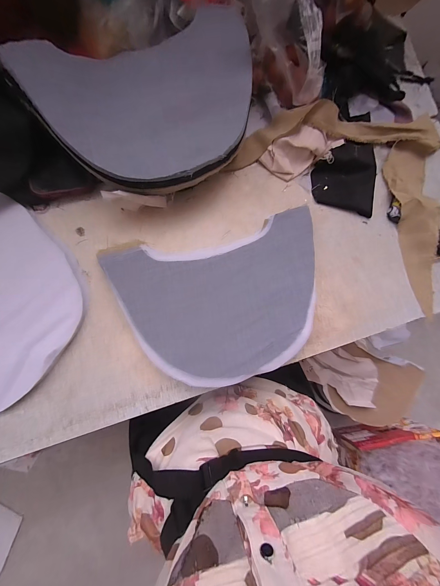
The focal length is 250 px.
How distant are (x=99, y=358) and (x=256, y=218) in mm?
308

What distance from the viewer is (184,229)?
1.247 feet

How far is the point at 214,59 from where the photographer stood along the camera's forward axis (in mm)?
316

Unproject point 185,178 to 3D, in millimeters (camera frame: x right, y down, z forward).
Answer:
(-44, -145, 315)

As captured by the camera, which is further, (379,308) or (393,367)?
(393,367)

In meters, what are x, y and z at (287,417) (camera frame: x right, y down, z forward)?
(0.107, 0.199, 0.395)

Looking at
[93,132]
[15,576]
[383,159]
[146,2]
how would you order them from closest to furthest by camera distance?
[93,132] < [146,2] < [383,159] < [15,576]

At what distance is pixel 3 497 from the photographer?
0.657 metres

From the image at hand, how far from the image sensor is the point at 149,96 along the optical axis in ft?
1.021

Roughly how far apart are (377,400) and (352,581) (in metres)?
0.607

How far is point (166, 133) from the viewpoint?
31.4 cm

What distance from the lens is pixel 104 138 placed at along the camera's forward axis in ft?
0.980

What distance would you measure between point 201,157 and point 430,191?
0.412 meters

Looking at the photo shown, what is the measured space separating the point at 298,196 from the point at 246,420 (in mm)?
363

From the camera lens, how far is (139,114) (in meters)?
0.310

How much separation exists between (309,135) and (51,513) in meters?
1.078

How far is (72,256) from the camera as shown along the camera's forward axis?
1.138 feet

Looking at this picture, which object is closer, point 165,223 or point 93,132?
point 93,132

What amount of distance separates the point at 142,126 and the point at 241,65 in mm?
153

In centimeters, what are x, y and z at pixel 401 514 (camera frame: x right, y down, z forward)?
(13.4, 16.3, 18.4)

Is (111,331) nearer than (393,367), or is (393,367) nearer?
(111,331)

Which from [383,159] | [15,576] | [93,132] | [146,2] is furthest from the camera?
[15,576]

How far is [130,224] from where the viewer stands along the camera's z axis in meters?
0.369
